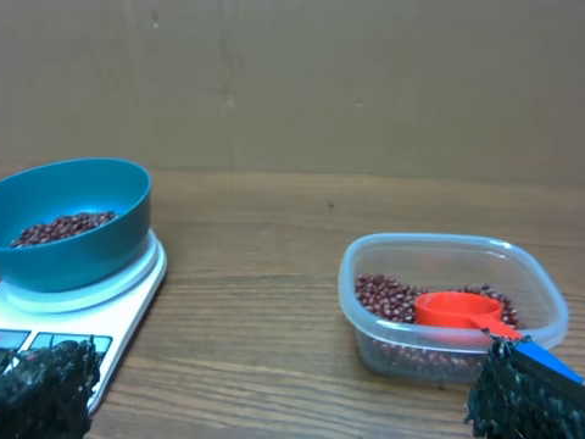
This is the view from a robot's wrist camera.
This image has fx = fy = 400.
What's the z-distance of the spot at <78, 39> from the camera (mm)? Tell me briefly. -> Roughly 576 millimetres.
Range to the spot at <327, 388> (mm)? Answer in a sentence. -> That's 306 millimetres.
Can you tell how far the spot at <429, 259> is from the camera (mm)? Tell me briefly. -> Depth: 354 millimetres.
Which object, the spot at <561, 309> or the spot at <478, 24>, has more distance to the camera? Answer in a sentence. -> The spot at <478, 24> is further.
So how far away from us is the spot at <207, 39> in this picture (mm)? Tell me briefly. -> Looks like 555 millimetres.
What distance is there between the spot at <429, 259> and the spot at <478, 24> (mm)? Answer in a sentence. -> That's roughly 345 millimetres.
Give me the depth of the spot at <180, 234>. Report lengths in mm. Tell me briefly. -> Depth: 492 millimetres.
